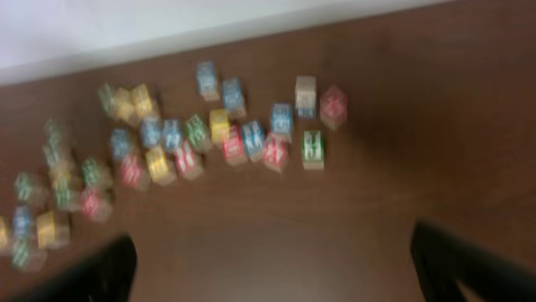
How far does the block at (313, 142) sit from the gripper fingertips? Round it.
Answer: roughly 32 centimetres
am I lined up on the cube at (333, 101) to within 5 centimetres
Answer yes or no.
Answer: no
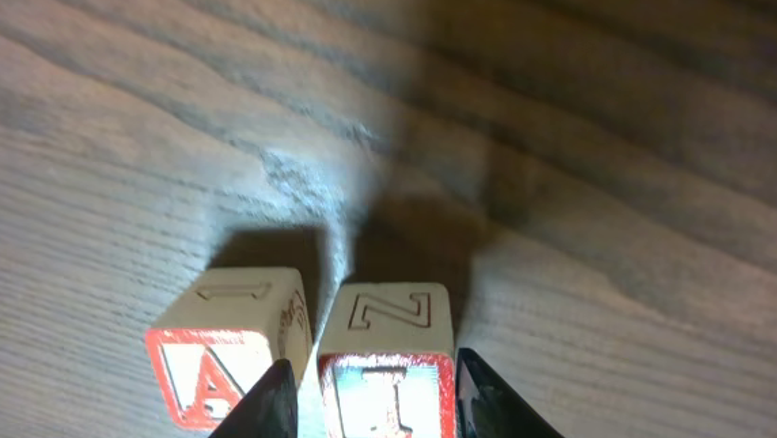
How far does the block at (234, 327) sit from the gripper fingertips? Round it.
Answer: roughly 3 centimetres
